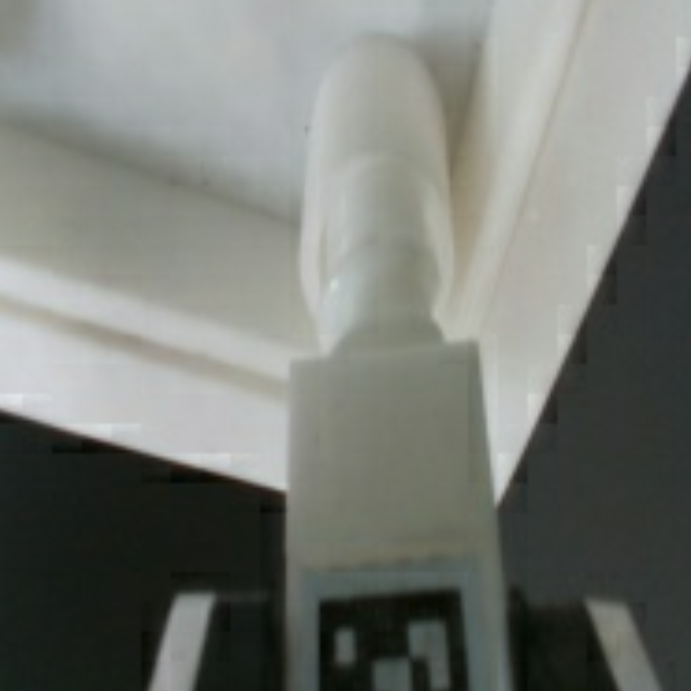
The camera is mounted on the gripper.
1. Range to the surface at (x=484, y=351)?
13.8 cm
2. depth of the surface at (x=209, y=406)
14.3 cm
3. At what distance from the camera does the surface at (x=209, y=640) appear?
7.9 cm
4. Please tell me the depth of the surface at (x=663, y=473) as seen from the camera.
19.9 cm
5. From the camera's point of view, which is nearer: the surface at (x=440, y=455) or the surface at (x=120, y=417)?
the surface at (x=440, y=455)
